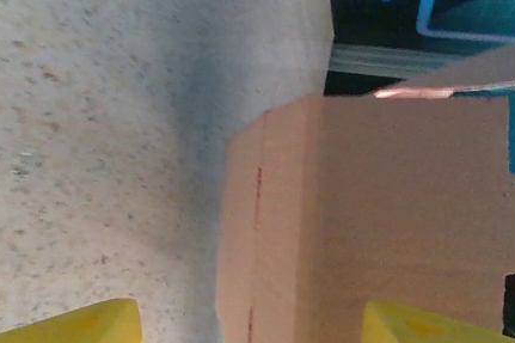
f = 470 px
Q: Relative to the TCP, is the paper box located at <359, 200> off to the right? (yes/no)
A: yes
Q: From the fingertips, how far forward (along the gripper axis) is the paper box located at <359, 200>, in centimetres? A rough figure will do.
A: About 4cm along the axis.
